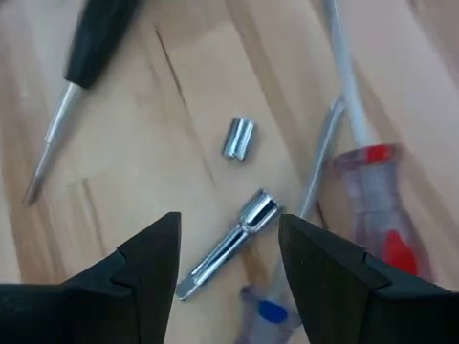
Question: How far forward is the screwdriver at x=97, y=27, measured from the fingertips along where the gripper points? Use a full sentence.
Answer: Ignoring sideways offset, the screwdriver at x=97, y=27 is ahead of the fingertips along the gripper's axis by 106 mm.

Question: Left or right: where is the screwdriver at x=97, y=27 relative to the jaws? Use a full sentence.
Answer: Compared with the jaws, the screwdriver at x=97, y=27 is off to the left.

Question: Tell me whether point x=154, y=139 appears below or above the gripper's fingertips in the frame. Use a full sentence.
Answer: Point x=154, y=139 appears above the gripper's fingertips in the frame.

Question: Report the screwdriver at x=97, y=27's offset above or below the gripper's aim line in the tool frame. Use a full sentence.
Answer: The gripper's vertical error to the screwdriver at x=97, y=27, expressed in its own frame, is 76 mm up.

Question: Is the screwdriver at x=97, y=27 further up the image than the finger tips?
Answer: Yes.

